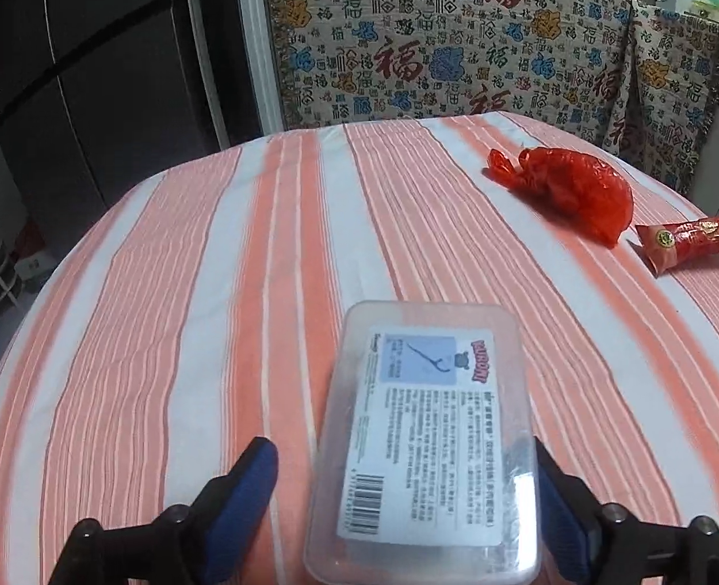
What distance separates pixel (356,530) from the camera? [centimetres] 7.3 centimetres.
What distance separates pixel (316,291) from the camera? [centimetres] 17.7 centimetres.
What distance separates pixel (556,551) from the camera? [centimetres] 6.3 centimetres.
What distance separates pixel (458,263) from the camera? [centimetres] 18.3 centimetres.
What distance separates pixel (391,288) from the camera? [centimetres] 17.3 centimetres.
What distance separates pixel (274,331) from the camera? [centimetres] 16.0 centimetres.
